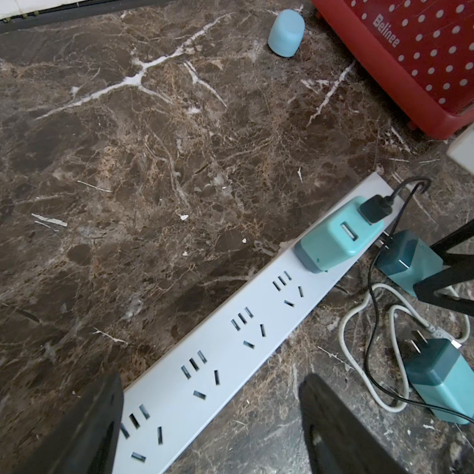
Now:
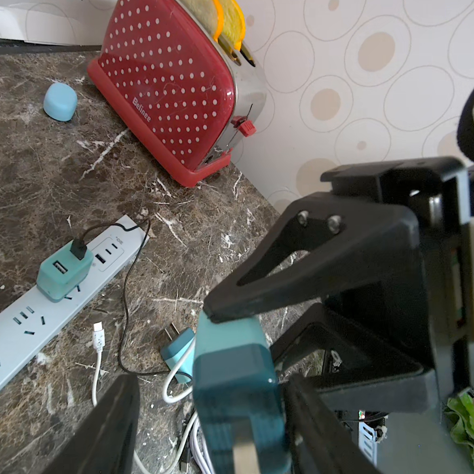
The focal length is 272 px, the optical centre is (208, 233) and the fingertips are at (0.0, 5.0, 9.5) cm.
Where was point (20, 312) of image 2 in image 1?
[278, 276]
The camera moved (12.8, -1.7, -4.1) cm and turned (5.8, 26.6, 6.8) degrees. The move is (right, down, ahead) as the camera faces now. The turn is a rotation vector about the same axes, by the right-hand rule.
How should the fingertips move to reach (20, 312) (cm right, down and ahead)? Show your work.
Same point in image 1: (278, 276)
Lens distortion: small
With the camera's turn undone = (278, 276) rotated by (-5.8, -26.6, -6.8) degrees = (156, 303)
Shift in x = 156 - 20 = 136 px
Pixels from centre = 156 - 208 = -52 px
Depth = (focal length · move right - pixels from centre · move ahead) / shift = (272 · 12.8 - (-52) · (-4.1)) / 136 = (3481.6 - 213.2) / 136 = 3268.4 / 136 = 24.0 cm
Right of the camera ≈ -16.6 cm
Down from the camera ≈ 6.5 cm
Offset = (right, down, depth) - fingertips = (-16.6, 6.5, 24.0) - (0.0, 5.0, 9.5) = (-16.6, 1.5, 14.5) cm
Would closing now pinch that exact spot? no
